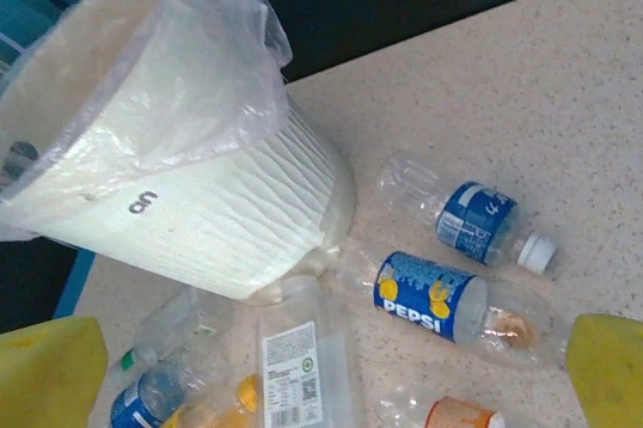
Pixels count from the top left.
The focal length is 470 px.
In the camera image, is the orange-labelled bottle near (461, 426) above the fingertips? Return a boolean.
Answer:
false
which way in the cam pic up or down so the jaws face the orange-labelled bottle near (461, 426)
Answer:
down
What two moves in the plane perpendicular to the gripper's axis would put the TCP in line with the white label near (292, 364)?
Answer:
left by 1.3 in, down by 10.7 in
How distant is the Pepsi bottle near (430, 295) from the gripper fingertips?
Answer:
about 11.6 in
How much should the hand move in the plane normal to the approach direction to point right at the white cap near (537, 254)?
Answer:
right by 6.5 in, down by 6.1 in
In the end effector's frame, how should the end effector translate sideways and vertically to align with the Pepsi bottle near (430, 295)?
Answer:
right by 3.1 in, down by 7.2 in
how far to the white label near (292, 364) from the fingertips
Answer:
about 14.0 in
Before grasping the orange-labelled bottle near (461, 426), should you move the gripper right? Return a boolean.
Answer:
true
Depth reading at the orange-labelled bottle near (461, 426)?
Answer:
about 12.3 in
